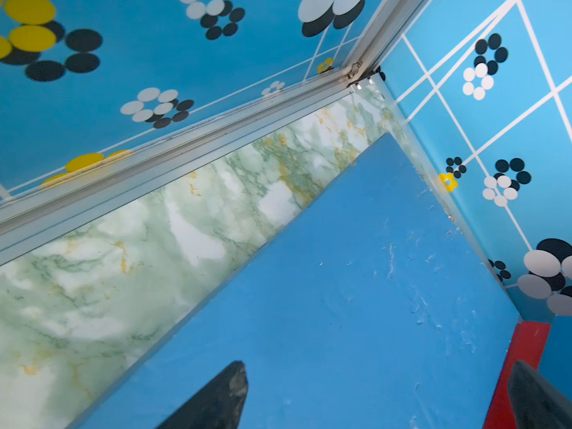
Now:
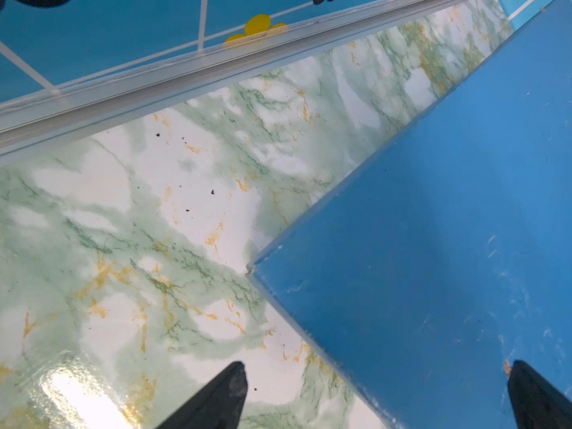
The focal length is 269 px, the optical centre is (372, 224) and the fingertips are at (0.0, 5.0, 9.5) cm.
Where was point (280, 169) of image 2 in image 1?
[84, 336]
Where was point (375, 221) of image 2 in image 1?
out of view
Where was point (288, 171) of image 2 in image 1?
[96, 335]
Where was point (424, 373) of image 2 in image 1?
out of view
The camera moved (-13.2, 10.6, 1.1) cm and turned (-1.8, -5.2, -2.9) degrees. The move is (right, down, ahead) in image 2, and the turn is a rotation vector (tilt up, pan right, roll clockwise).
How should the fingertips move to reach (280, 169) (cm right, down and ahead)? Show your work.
In image 1: (84, 336)
Lens distortion: small
Without the rotation = (84, 336) rotated by (1.8, 5.2, 2.9) degrees = (130, 305)
Disparity in x = 130 - 280 = -150 px
Pixels from centre = 130 - 372 = -242 px
Depth = (focal length * move right - pixels from centre * move ahead) / disparity = (269 * (-13.2) - (-242) * 1.1) / (-150) = (-3550.8 - (-266.2)) / (-150) = -3284.6 / (-150) = 21.9 cm
Right of the camera: about -7.5 cm
Down from the camera: about -4.2 cm
From the fingertips = (right, down, depth) - fingertips = (-7.5, -4.2, 21.9) - (0.0, 5.0, 9.5) = (-7.5, -9.2, 12.4) cm
Between the fingers? no
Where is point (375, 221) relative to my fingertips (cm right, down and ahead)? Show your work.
In image 1: out of view, so can't triangulate
Depth by eye: about 11.9 cm
Right of the camera = (x - centre x) * depth / focal length = (375 - 372) * 11.9 / 269 = 0.1 cm
Down from the camera = (y - centre y) * depth / focal length = (221 - 224) * 11.9 / 269 = -0.1 cm
From the fingertips = (right, down, depth) - fingertips = (0.1, -0.1, 11.9) - (0.0, 5.0, 9.5) = (0.1, -5.1, 2.4) cm
Between the fingers? no
